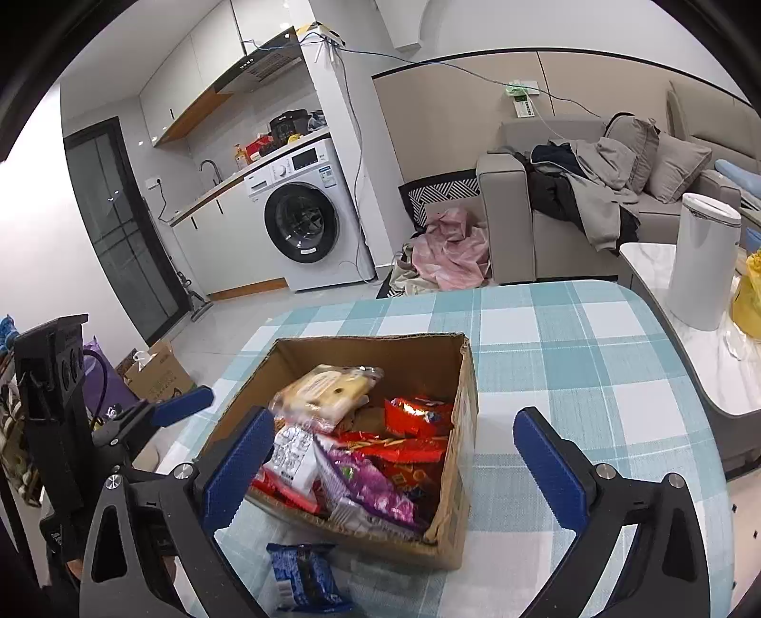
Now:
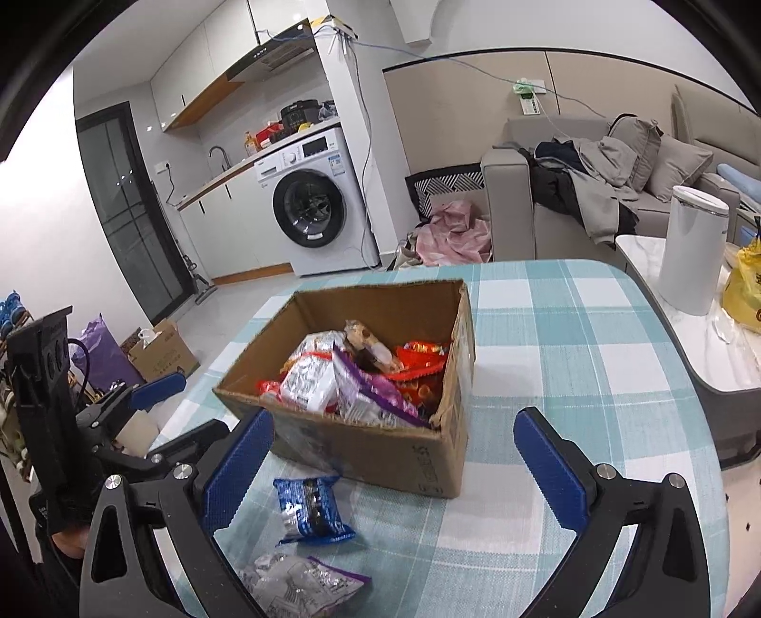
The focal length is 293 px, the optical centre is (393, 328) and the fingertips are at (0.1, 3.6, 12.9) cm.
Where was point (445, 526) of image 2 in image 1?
[446, 597]
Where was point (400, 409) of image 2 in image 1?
[391, 516]
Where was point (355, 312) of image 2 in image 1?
[343, 358]
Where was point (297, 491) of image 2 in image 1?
[290, 562]
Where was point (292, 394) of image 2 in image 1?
[276, 468]
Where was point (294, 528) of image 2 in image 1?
[290, 598]
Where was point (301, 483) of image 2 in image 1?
[294, 553]
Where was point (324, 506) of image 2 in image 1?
[318, 579]
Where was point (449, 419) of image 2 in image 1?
[447, 526]
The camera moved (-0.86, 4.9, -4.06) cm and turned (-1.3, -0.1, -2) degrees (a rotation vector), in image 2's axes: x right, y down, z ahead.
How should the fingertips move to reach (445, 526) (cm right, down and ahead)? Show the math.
In image 1: (446, 597)
Lens distortion: too large to triangulate
Estimated depth: about 20.7 cm
Right of the camera: about 4.4 cm
Down from the camera: about 17.1 cm
From the fingertips = (right, down, depth) - fingertips = (4.4, 17.1, 20.7) - (0.1, 3.6, 12.9) = (4.3, 13.5, 7.8) cm
Between the fingers? no
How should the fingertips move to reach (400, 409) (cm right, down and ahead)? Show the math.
In image 1: (391, 516)
Lens distortion: too large to triangulate
Estimated depth: about 18.1 cm
Right of the camera = (x - centre x) * depth / focal length = (400 - 393) * 18.1 / 293 = 0.4 cm
Down from the camera = (y - centre y) * depth / focal length = (409 - 328) * 18.1 / 293 = 5.0 cm
From the fingertips = (right, down, depth) - fingertips = (0.4, 5.0, 18.1) - (0.1, 3.6, 12.9) = (0.3, 1.4, 5.2) cm
Between the fingers? no
